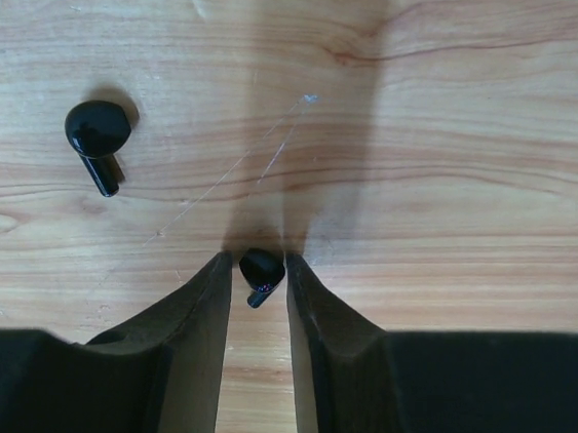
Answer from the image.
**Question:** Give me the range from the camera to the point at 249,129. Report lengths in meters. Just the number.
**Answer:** 0.114

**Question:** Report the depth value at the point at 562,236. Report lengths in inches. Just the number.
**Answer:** 5.5

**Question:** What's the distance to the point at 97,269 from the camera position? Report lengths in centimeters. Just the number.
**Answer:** 15.7

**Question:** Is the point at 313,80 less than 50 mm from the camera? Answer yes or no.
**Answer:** No

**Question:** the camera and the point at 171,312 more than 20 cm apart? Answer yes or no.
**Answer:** No

